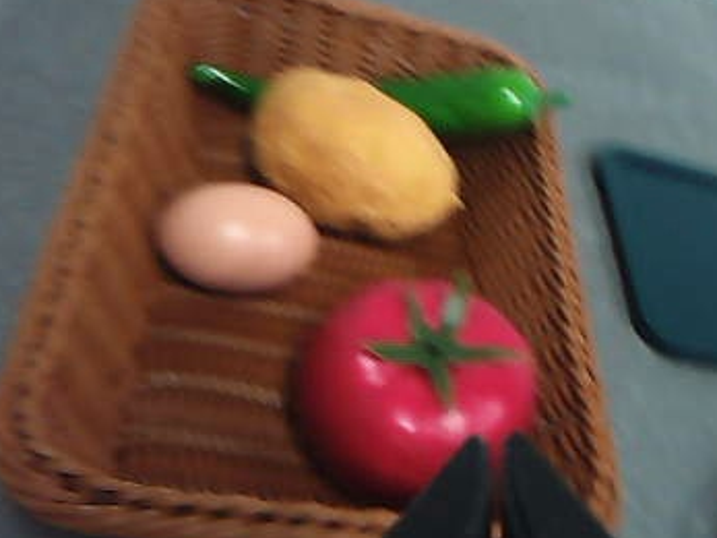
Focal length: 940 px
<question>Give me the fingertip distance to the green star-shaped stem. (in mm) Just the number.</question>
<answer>189</answer>
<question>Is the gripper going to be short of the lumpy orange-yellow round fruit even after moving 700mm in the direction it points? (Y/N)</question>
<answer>N.</answer>
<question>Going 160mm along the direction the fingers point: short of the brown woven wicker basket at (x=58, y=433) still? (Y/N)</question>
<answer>N.</answer>
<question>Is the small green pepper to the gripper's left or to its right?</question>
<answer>left</answer>
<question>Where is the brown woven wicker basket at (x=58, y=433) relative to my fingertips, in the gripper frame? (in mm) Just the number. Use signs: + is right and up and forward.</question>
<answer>[-126, -76, 128]</answer>
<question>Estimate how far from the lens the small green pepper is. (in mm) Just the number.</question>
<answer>448</answer>
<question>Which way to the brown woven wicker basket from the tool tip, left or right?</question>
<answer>left</answer>
